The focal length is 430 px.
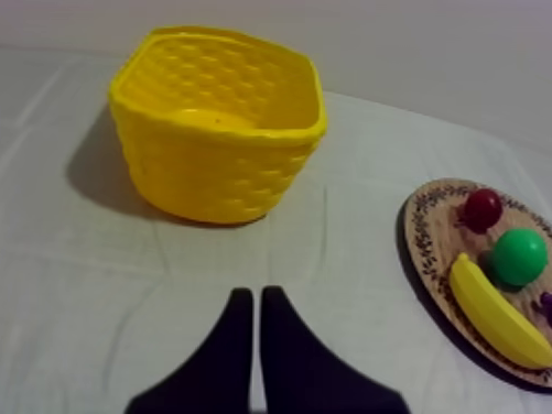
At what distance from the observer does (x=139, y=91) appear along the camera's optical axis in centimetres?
43.1

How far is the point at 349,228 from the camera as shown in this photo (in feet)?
1.49

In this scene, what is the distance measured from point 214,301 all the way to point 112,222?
12.4cm

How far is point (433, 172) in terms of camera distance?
0.60 metres

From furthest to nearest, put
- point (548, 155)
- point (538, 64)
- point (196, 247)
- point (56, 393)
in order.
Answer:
point (548, 155) > point (538, 64) > point (196, 247) > point (56, 393)

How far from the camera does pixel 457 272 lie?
0.40m

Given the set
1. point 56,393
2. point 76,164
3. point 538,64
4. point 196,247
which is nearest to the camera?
point 56,393

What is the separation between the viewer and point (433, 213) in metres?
0.50

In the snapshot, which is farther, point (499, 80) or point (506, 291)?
point (499, 80)

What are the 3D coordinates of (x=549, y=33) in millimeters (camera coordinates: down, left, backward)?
(-334, -533, -649)

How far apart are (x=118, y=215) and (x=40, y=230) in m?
0.08

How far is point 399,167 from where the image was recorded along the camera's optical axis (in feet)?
1.92

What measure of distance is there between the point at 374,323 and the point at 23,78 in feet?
1.88

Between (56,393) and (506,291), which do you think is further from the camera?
(506,291)

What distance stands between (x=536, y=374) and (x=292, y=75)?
434 mm

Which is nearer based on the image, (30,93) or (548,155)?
(30,93)

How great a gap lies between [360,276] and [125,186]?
0.830 feet

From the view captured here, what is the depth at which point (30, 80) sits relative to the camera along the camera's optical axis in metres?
0.53

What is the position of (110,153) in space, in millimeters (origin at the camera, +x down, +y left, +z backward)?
(-61, 186, -453)

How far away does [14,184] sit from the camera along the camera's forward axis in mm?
378

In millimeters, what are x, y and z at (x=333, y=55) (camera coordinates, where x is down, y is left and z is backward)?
(-253, -98, -678)

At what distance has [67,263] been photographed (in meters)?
0.33

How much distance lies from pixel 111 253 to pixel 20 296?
0.09 m
